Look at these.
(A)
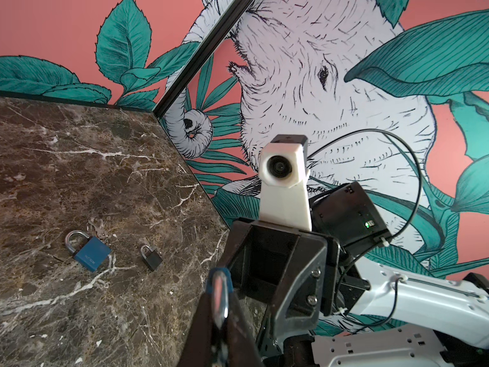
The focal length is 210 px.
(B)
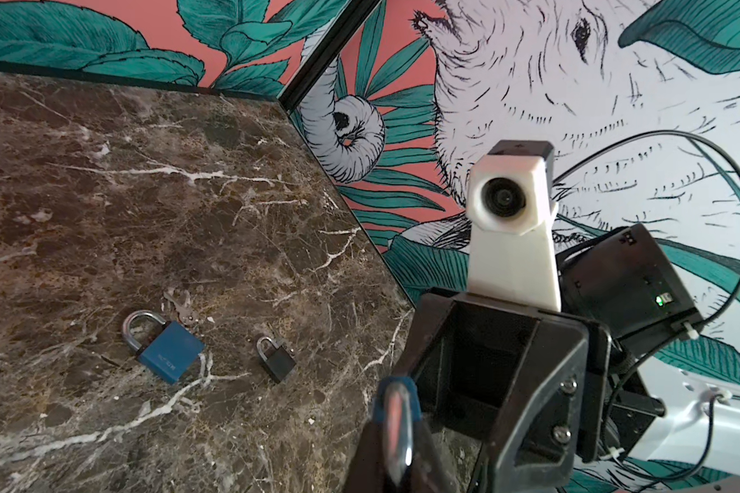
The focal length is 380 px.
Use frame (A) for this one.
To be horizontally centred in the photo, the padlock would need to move right.
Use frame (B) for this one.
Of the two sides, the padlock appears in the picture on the left.
